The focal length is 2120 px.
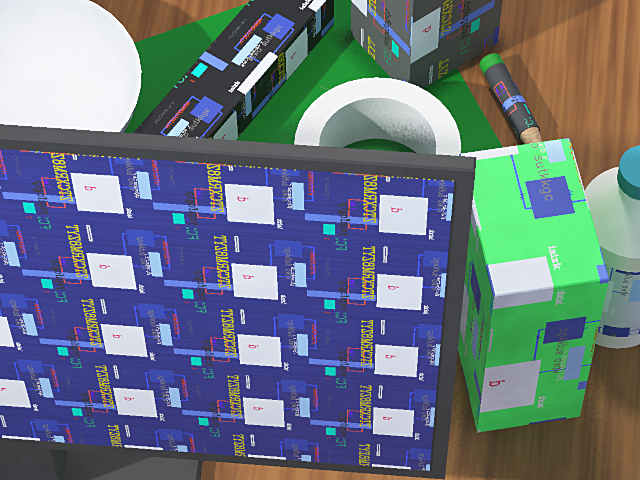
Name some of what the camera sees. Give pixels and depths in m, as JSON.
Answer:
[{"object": "box", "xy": [529, 287], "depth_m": 1.171}]

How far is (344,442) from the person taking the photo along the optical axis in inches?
46.05

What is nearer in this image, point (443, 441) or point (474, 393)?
point (443, 441)

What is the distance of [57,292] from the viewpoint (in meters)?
1.054

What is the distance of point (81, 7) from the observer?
143.2 centimetres

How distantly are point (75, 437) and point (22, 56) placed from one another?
357 millimetres

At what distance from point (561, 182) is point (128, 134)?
34.8 cm

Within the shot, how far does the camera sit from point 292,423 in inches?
45.48

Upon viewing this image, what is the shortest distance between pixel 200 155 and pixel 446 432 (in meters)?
0.283

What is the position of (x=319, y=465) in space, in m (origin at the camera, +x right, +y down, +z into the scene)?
(0.000, 0.128, 1.199)

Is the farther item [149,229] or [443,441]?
[443,441]

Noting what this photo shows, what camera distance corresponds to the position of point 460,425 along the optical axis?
4.323 feet

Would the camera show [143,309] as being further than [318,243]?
Yes

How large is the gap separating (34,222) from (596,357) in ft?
1.543

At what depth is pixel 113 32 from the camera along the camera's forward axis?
1.425 m

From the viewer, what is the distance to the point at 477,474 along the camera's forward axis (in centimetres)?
130.0

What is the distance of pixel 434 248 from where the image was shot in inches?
38.81

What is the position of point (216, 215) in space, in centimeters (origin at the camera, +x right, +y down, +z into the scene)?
(-4.8, -1.1, 97.8)
